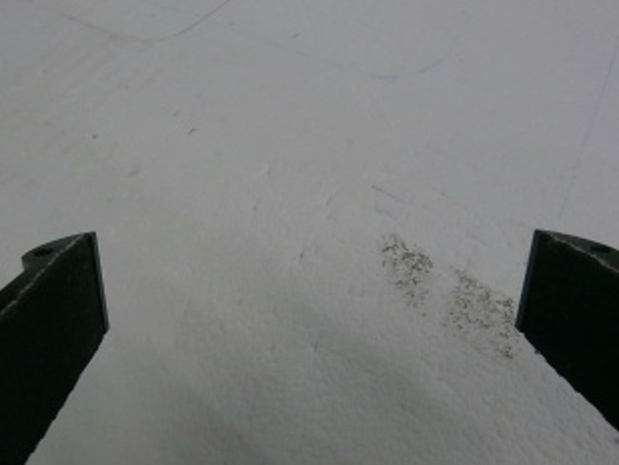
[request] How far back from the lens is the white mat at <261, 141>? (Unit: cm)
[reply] About 18.7 centimetres.
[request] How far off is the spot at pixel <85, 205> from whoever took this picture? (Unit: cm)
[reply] About 16.4 centimetres.
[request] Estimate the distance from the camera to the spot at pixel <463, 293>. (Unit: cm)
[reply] About 15.0 centimetres.
